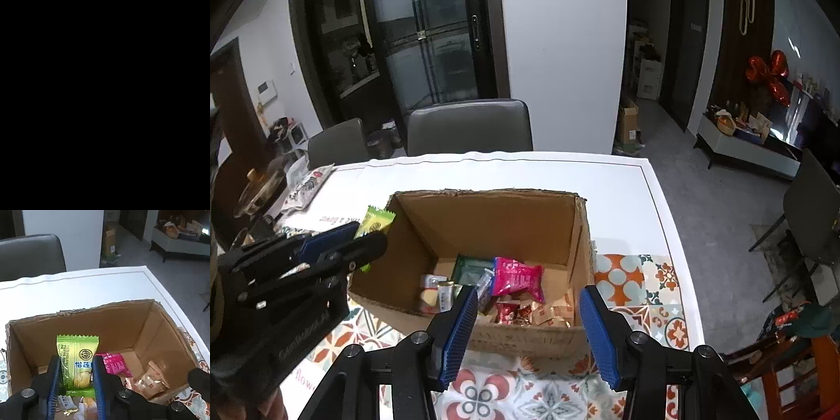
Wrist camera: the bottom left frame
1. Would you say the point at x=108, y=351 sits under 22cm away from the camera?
no
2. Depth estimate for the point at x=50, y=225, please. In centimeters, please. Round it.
Its depth is about 110cm.
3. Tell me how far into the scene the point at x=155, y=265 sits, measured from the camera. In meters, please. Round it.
2.15m.
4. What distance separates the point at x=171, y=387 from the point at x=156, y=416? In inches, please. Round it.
Roughly 9in.
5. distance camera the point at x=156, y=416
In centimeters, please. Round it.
Close to 7cm.
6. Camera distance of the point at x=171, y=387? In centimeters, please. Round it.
The point at x=171, y=387 sits about 27cm away.
